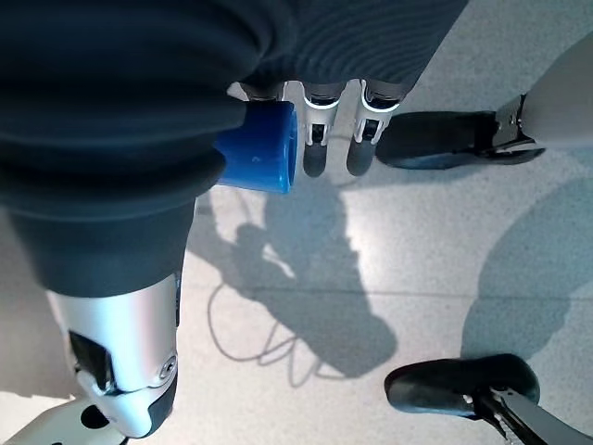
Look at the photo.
Query: how far away is the surface at column 372, row 327 from the camera in this shot
No need to be exact.
Result: 42 centimeters.
Query: Can you measure the surface at column 491, row 213 to the surface at column 393, row 364? No need to be exact.
Result: 25 centimeters.
Query: is the surface at column 384, row 17 more distant from the lens than the surface at column 491, row 213
(yes/no)
Result: No.
Query: Is the camera more than 78 centimeters away from the surface at column 407, row 106? (yes/no)
Result: No.
Query: Is the surface at column 296, row 35 more than 3 centimeters from where the picture was taken? (yes/no)
Result: Yes.
Query: Say the depth of the surface at column 393, row 364. No need to be exact.
Result: 43 centimeters.
Query: What distance is the surface at column 289, row 361 from the camera at? No need to be exact.
Result: 43 centimeters.
